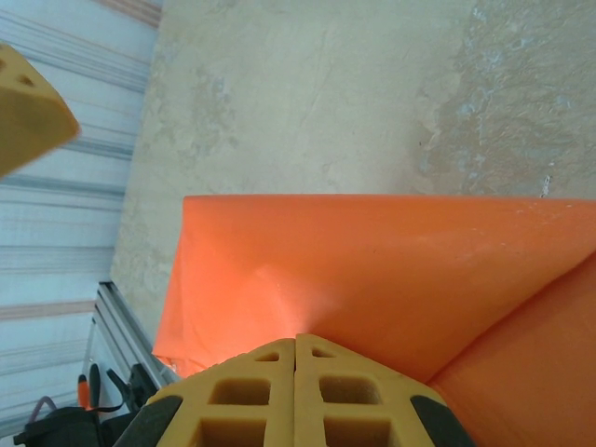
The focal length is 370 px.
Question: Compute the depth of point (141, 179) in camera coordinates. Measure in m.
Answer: The z-distance from the camera to point (141, 179) is 0.567 m.

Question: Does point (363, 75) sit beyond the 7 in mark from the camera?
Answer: Yes

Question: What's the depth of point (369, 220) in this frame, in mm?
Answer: Seen from the camera, point (369, 220) lies at a depth of 84 mm.

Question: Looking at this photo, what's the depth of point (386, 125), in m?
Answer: From where the picture was taken, point (386, 125) is about 0.260 m away.

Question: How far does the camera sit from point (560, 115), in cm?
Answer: From the viewpoint of this photo, point (560, 115) is 18.7 cm away.

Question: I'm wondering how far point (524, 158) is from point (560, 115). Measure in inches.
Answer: Measured in 3D, the distance from point (560, 115) to point (524, 158) is 1.0 in.

